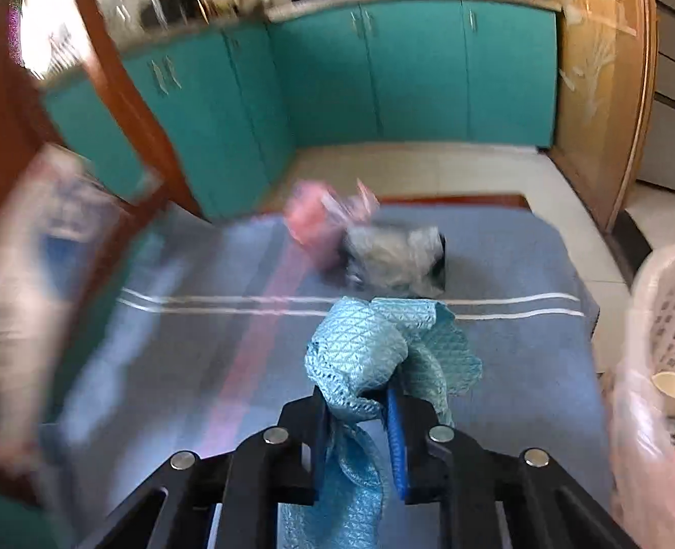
**Question:** For this image, determine the depth of pixel (141, 110). Give it in millimeters. Just the number.
**Answer:** 289

**Question:** Find a pink wrapper and give the pixel.
**Answer:** (318, 215)

**Question:** Check whether the camera can see a crumpled light-blue cloth. Reply YES or NO.
**Answer:** YES

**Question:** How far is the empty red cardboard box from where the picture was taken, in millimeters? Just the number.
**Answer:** No empty red cardboard box in view

